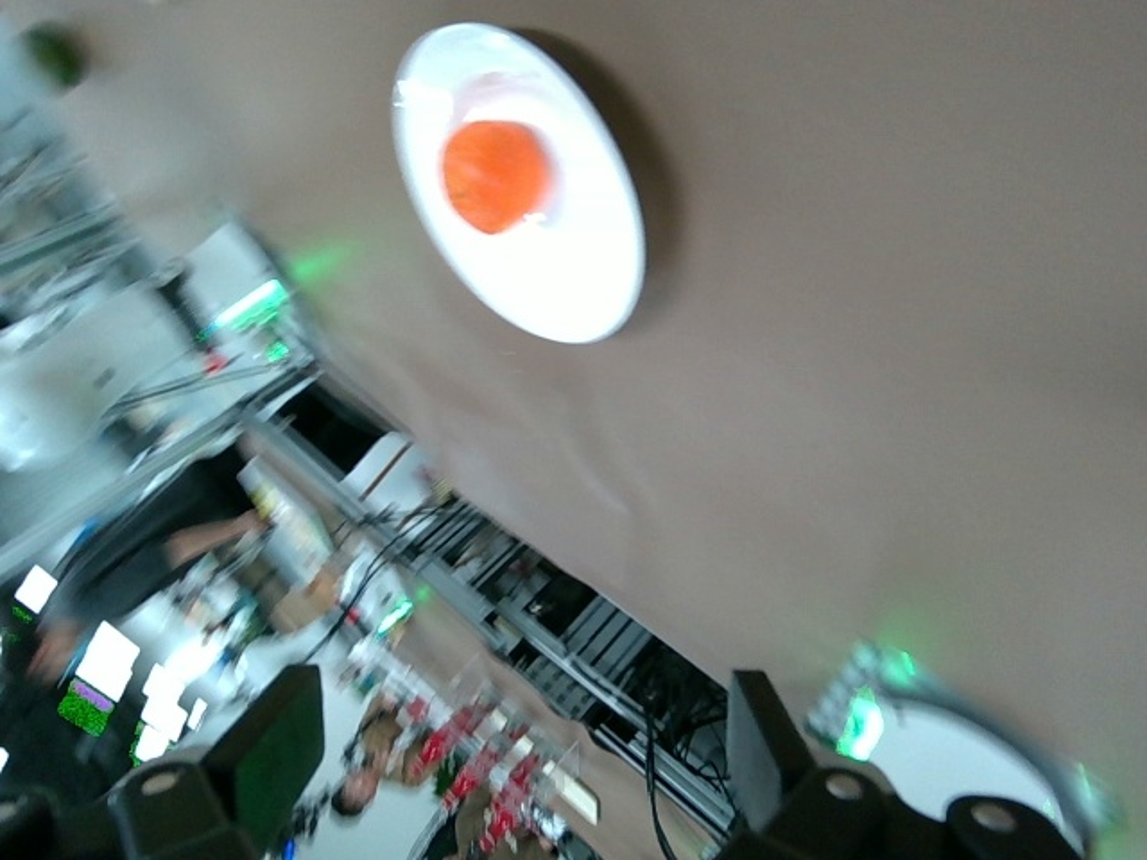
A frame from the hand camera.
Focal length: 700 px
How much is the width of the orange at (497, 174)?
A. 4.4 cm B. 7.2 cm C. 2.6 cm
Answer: B. 7.2 cm
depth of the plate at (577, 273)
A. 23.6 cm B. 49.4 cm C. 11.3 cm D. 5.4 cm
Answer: B. 49.4 cm
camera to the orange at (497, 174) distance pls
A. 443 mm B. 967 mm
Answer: A. 443 mm
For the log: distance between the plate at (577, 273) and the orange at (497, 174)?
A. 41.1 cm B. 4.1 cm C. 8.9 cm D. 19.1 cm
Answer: C. 8.9 cm
